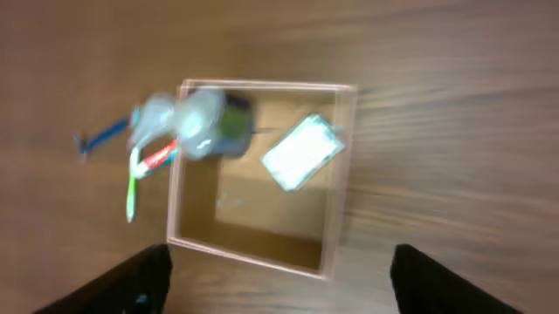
| sideways move to the box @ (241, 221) (centimetres; count right as positive) | -5.3 |
| gripper advance to level with the box (centimetres) | 26.1 |
